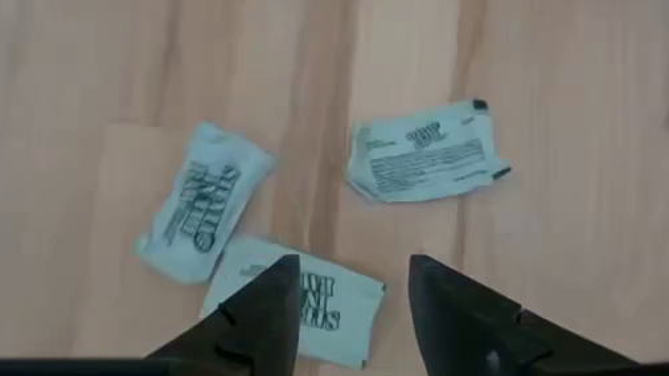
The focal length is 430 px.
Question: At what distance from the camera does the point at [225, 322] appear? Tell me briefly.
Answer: The camera sees the point at [225, 322] at a depth of 7 centimeters.

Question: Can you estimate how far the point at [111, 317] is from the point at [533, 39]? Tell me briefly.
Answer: A string stretched from the point at [533, 39] to the point at [111, 317] would measure 19 centimeters.

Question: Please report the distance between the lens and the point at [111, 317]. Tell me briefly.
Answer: The camera sees the point at [111, 317] at a depth of 16 centimeters.

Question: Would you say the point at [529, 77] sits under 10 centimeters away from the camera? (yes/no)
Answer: No

